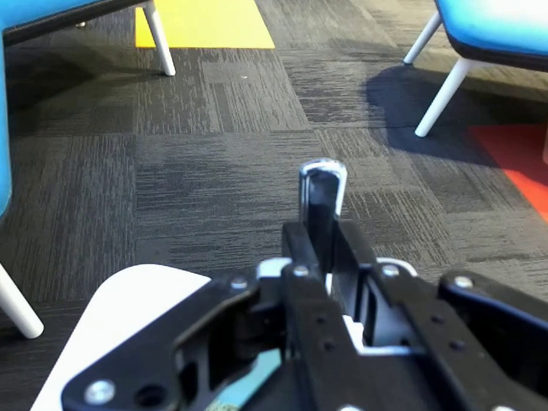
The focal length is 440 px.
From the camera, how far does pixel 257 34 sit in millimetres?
2083

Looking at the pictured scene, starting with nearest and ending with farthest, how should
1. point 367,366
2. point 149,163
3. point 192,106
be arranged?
point 367,366, point 149,163, point 192,106

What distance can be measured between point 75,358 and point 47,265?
3.026ft

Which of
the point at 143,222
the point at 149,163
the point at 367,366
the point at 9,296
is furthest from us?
the point at 149,163

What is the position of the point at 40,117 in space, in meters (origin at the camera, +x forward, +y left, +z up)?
(1.448, 0.807, 0.306)

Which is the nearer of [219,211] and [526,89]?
[219,211]

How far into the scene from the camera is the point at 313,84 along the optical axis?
72.31 inches

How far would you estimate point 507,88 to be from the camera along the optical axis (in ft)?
6.588

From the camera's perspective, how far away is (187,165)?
139.9 centimetres

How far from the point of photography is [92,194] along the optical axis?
4.107 feet

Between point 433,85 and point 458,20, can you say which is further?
point 433,85

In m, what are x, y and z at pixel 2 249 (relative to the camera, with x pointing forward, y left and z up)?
(1.079, 0.705, -0.113)

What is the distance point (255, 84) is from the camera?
178.2 cm

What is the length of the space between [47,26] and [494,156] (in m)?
1.523

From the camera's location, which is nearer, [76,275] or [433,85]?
[76,275]

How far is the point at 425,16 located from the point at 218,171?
1.740m

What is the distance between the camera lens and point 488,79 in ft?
6.723

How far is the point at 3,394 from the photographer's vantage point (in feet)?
2.805

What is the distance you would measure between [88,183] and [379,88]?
124.2 centimetres

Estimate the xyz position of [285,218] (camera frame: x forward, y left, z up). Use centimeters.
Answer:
(130.0, -3.2, -3.8)

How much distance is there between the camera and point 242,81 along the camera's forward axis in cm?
178.3

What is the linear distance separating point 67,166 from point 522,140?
1.638 metres

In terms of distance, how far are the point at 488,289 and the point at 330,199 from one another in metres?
0.061
